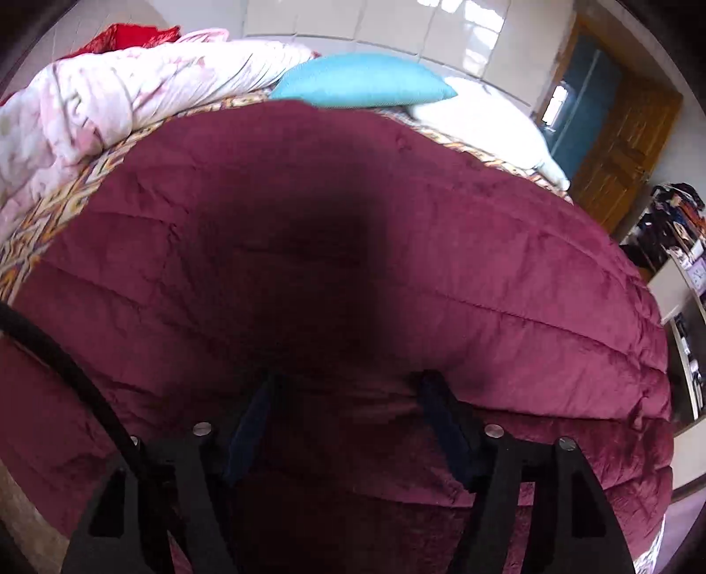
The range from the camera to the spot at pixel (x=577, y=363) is 4.4 inches.
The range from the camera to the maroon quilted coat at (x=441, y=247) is 4.9 inches.
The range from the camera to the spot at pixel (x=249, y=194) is 5.5 inches.
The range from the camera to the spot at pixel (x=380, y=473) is 3.7 inches.
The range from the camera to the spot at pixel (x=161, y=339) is 4.5 inches.
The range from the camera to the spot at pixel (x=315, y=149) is 5.9 inches.
